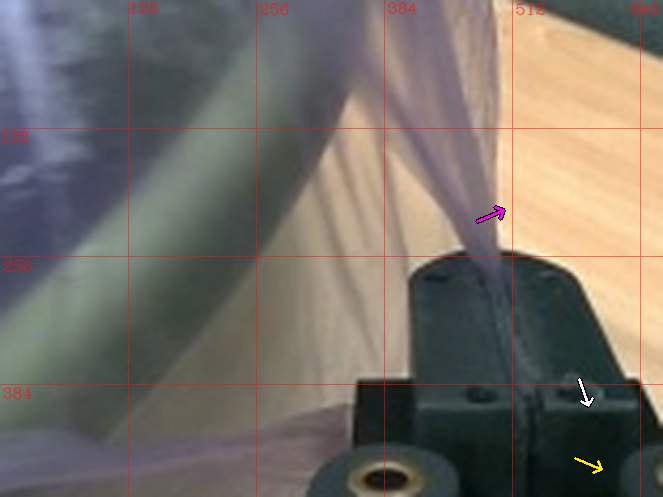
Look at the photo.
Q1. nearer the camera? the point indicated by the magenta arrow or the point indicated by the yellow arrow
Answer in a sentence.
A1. Of the point indicated by the magenta arrow and the point indicated by the yellow arrow, the one in front from the camera's view is the point indicated by the yellow arrow.

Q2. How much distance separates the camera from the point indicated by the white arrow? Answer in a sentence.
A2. The distance between the lens and the point indicated by the white arrow is 7.8 centimeters.

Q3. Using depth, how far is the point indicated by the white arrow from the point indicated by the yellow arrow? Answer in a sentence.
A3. The direct distance between the point indicated by the white arrow and the point indicated by the yellow arrow works out to 0.6 centimeters.

